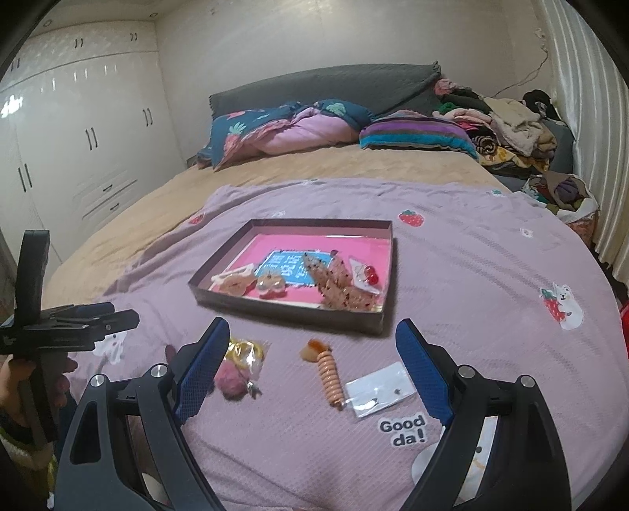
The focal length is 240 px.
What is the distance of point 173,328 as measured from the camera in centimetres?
32.5

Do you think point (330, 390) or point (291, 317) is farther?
point (291, 317)

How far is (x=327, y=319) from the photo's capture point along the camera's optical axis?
0.947 ft

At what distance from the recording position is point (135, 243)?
0.67m

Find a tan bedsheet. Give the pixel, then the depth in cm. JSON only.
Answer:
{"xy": [315, 165], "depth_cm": 98.0}

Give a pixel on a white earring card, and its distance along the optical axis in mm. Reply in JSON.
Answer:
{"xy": [379, 389], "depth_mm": 212}

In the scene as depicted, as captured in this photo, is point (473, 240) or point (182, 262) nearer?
point (473, 240)

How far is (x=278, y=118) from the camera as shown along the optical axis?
1.23 meters

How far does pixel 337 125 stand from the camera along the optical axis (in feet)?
3.97

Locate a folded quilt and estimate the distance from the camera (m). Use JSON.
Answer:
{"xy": [291, 130], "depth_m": 1.252}

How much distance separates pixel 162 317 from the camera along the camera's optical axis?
34.1 cm

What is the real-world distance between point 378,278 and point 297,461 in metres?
0.25

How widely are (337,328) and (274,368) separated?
9.2 cm

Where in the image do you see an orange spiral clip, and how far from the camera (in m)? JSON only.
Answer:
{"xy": [328, 374], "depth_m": 0.234}

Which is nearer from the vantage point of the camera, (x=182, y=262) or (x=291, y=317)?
(x=291, y=317)

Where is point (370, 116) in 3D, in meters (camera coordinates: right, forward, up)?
(0.344, 1.233, 0.843)

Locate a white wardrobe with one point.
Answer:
(79, 138)

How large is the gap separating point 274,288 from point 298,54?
234.1 centimetres

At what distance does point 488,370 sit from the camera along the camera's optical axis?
19.5cm

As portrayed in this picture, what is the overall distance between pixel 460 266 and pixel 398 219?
0.605 feet

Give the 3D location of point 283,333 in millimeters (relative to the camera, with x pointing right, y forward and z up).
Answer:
(-38, 301, -98)

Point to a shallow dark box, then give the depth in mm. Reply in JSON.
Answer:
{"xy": [283, 307], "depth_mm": 299}

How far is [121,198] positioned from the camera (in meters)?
1.80
